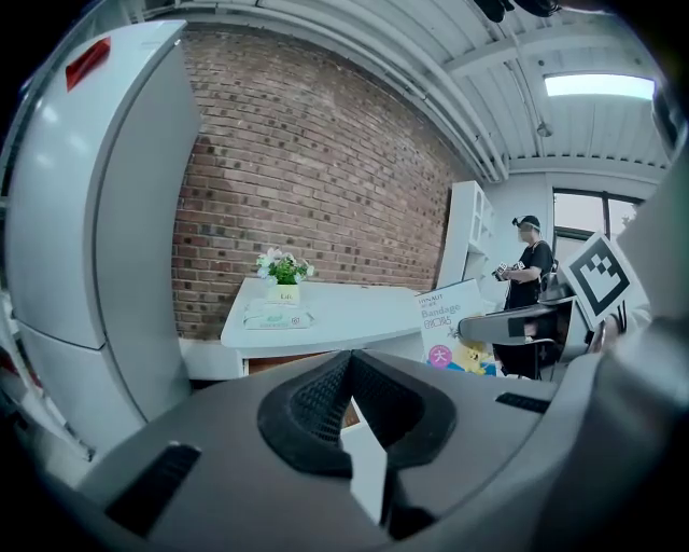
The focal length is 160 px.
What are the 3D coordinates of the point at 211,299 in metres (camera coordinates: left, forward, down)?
(0.718, 0.708, 0.129)

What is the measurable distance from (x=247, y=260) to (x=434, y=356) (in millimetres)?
885

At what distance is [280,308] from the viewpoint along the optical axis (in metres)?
0.39

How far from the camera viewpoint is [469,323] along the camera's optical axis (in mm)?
162

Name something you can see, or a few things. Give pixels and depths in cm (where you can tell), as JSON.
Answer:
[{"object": "box", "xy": [451, 327], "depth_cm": 18.7}, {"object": "person", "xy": [528, 284]}]

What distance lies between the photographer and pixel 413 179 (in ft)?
4.05

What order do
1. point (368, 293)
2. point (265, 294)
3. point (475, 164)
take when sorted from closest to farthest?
point (265, 294), point (368, 293), point (475, 164)

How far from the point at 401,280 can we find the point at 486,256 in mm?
1411

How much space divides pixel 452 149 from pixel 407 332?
223.5 cm

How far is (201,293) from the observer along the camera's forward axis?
679mm

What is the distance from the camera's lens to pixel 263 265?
0.47 metres

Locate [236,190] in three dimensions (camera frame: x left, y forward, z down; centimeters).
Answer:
(55.6, 66.7, -42.2)

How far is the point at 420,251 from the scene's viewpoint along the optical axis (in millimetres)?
1451

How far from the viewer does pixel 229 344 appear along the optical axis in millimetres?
283

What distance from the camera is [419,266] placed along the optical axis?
4.888 feet

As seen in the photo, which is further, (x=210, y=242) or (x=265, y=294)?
(x=210, y=242)

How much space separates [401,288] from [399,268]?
170 millimetres

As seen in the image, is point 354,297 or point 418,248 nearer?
point 354,297
